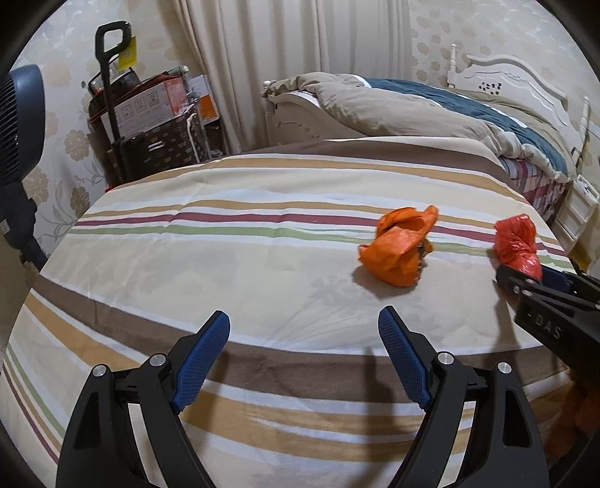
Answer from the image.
farther item, point (205,139) vs point (217,378): point (205,139)
point (316,288) depth from viewpoint (centimeters): 15.6
point (315,437) distance from viewpoint (centimeters): 9.0
viewer distance to point (184,106) (centimeters): 94.5
